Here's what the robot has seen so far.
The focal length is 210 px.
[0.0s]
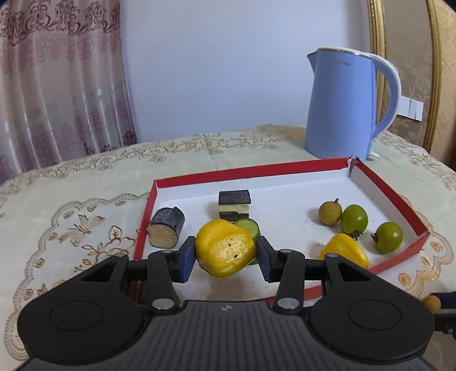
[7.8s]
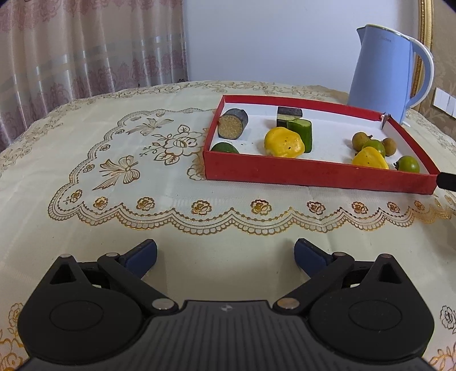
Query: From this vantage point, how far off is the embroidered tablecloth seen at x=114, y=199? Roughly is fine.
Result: 0.19 m
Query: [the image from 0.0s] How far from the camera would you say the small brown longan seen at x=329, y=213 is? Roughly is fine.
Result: 0.22 m
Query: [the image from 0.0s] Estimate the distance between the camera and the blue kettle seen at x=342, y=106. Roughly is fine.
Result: 0.33 m
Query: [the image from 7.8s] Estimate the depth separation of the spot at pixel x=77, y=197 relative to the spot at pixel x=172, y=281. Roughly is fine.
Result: 0.06 m
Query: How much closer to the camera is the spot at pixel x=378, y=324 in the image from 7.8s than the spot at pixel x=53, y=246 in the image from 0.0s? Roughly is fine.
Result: 0.18 m
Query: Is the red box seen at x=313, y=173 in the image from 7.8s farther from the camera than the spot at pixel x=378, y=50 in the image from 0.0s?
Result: no
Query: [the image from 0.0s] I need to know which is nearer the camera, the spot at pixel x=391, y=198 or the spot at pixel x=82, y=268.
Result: the spot at pixel x=82, y=268
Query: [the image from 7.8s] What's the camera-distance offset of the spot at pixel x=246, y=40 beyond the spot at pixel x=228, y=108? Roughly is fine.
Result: 0.59 m
